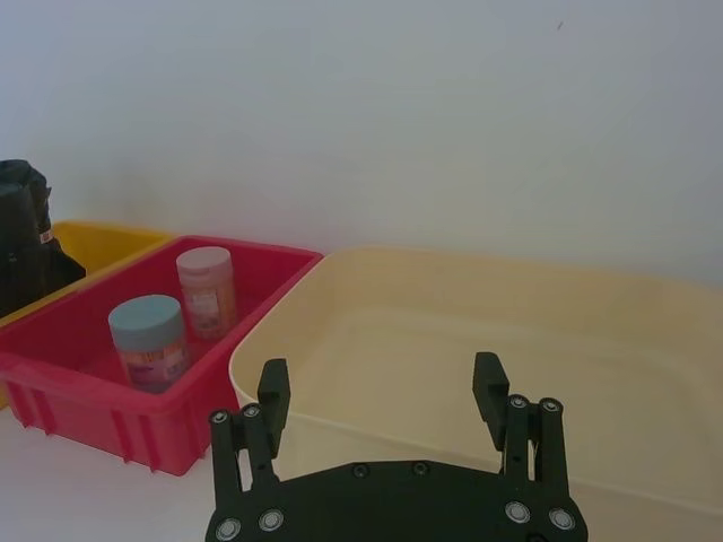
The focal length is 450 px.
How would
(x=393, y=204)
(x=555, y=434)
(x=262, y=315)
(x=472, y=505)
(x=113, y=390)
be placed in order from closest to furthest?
1. (x=472, y=505)
2. (x=555, y=434)
3. (x=113, y=390)
4. (x=262, y=315)
5. (x=393, y=204)

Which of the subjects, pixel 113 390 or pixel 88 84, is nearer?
pixel 113 390

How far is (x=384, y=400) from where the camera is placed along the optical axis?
1.205 feet

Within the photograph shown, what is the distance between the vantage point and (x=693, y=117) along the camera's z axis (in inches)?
13.78

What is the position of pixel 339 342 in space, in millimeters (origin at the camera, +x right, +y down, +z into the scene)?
(-23, 69, 430)

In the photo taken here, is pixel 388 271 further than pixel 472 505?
Yes

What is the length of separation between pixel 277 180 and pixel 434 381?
0.858 ft

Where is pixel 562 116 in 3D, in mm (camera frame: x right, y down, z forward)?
(170, -132, 377)

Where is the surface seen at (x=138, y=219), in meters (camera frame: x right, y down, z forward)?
(-0.277, -0.063, 0.542)

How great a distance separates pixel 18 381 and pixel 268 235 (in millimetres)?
271

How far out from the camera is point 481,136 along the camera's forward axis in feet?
1.319

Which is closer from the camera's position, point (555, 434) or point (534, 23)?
point (555, 434)

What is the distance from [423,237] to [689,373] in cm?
26.6

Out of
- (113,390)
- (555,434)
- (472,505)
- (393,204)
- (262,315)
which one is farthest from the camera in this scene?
(393,204)

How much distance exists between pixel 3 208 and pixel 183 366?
18.7cm

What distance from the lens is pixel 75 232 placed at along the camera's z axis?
543 mm

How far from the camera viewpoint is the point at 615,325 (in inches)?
16.35

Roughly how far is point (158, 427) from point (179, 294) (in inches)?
9.43

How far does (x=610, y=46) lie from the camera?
34.7 cm

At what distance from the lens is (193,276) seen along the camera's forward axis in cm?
39.9

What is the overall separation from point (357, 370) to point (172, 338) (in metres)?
0.159

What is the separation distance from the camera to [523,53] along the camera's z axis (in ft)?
1.200

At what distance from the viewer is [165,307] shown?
0.327m
